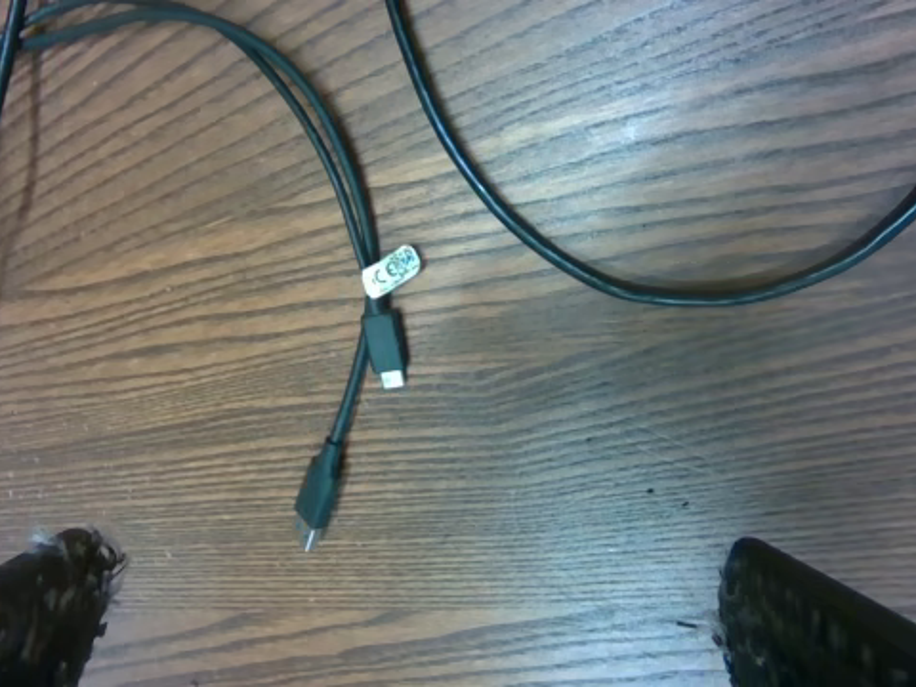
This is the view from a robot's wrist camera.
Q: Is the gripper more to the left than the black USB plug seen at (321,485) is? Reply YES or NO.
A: NO.
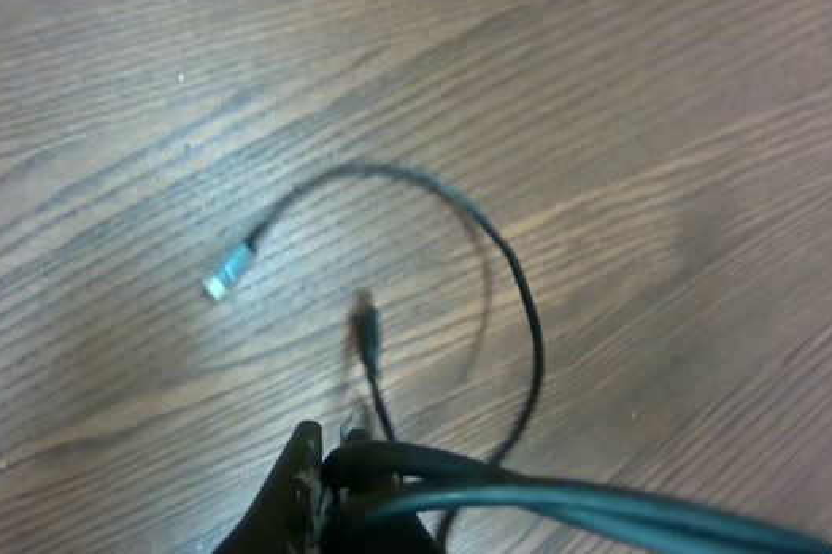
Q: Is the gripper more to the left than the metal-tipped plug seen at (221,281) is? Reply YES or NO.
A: NO.
